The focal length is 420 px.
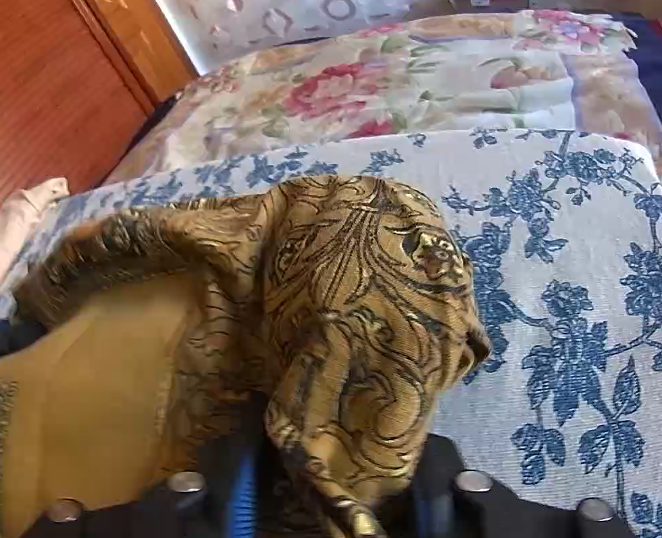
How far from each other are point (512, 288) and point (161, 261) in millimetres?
122

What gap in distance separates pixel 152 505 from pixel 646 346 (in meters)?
0.141

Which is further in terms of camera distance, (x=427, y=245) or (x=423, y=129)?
(x=423, y=129)

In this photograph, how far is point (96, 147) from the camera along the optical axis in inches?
41.27

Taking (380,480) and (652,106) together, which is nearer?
(380,480)

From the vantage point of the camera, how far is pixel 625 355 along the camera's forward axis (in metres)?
0.104

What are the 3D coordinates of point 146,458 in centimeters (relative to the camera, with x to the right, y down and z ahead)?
(-5.5, 5.6, 10.6)

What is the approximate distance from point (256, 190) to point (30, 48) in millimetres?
1112

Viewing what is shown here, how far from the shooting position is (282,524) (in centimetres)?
8.4

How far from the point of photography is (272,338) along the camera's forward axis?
0.106m

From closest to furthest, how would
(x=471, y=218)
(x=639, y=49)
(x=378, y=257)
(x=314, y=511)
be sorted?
(x=314, y=511) < (x=378, y=257) < (x=471, y=218) < (x=639, y=49)

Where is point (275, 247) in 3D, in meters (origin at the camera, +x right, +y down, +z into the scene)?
(-0.015, -0.006, 0.115)

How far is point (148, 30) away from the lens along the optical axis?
1.732 meters

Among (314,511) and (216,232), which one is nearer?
(314,511)

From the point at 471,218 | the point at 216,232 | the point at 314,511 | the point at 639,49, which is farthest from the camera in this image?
the point at 639,49

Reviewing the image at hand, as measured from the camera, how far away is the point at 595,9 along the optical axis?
1221 millimetres

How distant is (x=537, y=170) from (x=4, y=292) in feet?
1.445

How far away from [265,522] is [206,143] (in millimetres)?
999

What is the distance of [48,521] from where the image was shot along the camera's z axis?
54 mm

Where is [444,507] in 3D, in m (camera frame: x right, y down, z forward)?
(0.022, 0.046, 0.069)

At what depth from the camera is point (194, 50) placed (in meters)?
1.968

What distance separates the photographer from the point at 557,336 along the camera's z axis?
119 millimetres
